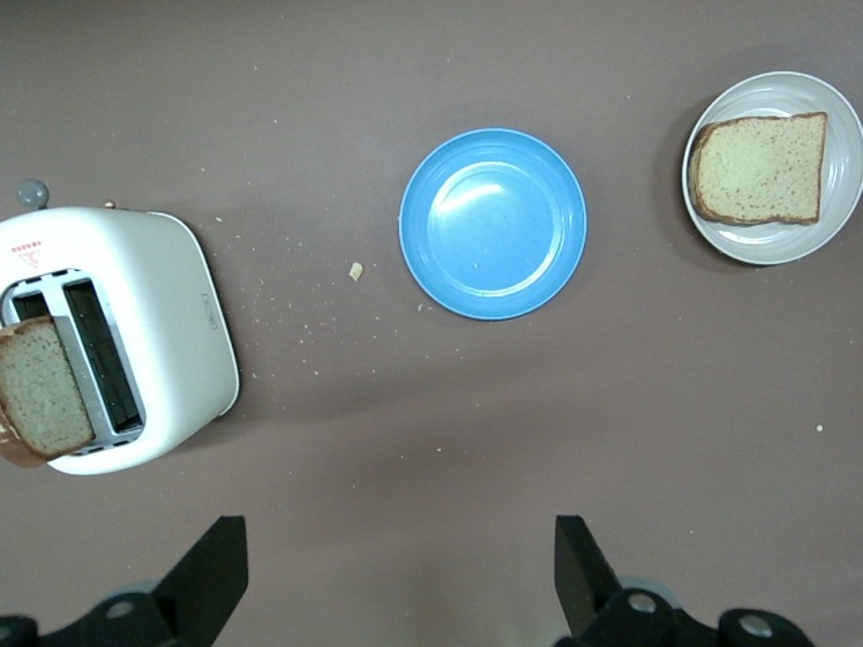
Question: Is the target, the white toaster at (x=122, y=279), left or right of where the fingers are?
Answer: left

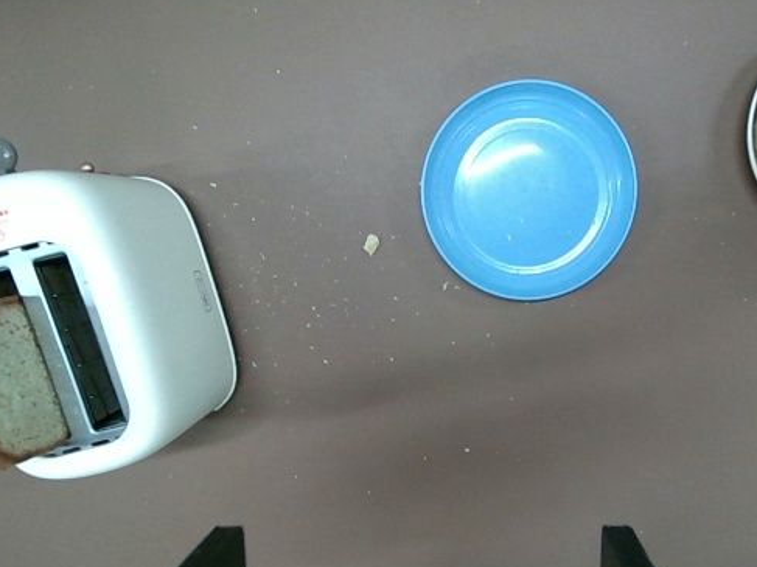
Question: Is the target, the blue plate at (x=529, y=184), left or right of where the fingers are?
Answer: right

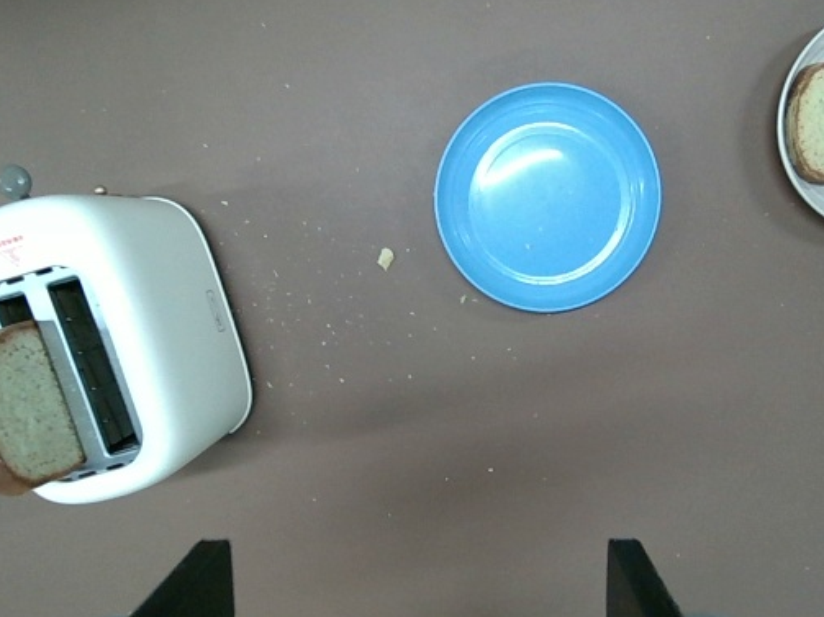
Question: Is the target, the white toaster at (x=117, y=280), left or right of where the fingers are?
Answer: left

